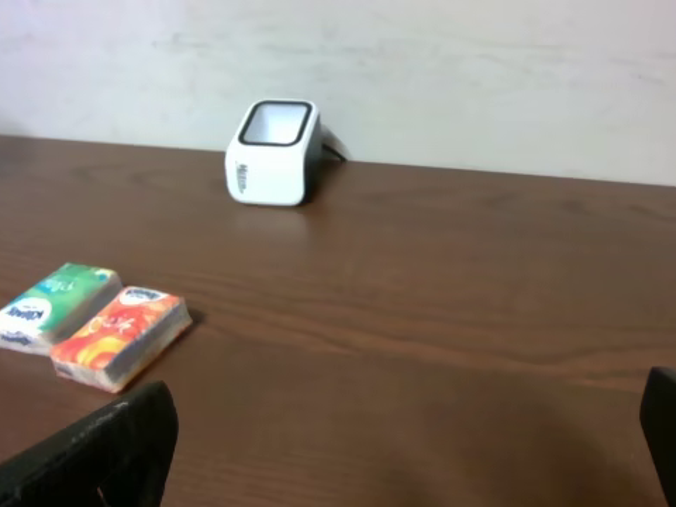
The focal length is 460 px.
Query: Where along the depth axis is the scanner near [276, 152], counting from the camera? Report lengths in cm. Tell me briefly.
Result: The scanner near [276, 152] lies at roughly 47.7 cm from the camera.
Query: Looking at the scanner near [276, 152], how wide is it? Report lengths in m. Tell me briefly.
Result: The scanner near [276, 152] has a width of 0.101 m.
